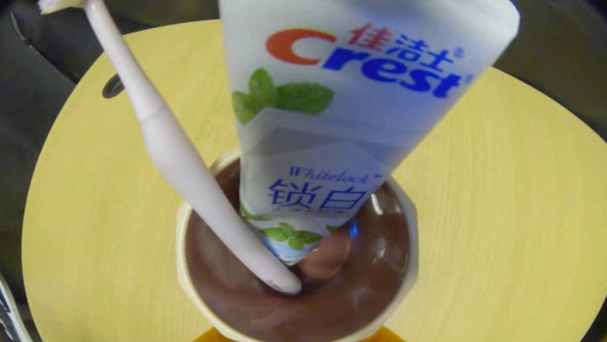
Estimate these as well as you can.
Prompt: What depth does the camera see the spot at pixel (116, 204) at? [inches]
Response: It's about 7.0 in away.

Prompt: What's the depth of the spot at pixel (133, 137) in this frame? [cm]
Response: The spot at pixel (133, 137) sits about 20.1 cm away.

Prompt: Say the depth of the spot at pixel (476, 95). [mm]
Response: Estimated at 218 mm.

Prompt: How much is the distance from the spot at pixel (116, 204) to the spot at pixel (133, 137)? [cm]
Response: Estimated: 7.8 cm.

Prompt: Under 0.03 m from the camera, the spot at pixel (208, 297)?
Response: no

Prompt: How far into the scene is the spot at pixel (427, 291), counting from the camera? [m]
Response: It's about 0.159 m away.

